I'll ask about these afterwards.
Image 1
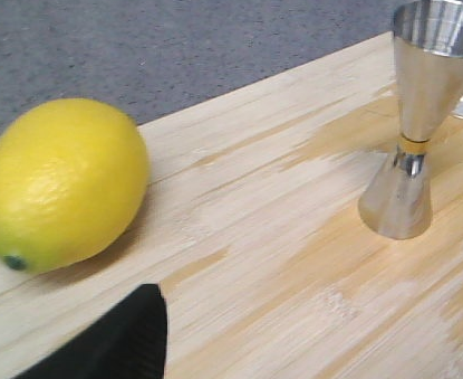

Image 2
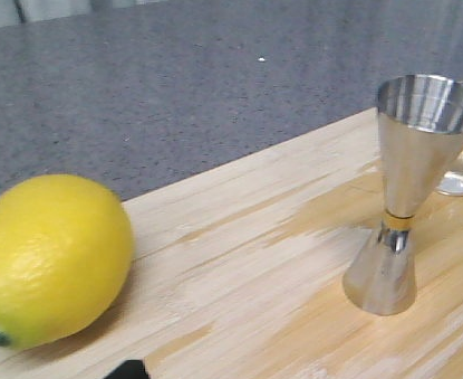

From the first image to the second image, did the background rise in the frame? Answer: no
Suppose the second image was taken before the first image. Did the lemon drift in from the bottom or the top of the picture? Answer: the bottom
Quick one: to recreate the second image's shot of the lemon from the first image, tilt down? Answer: no
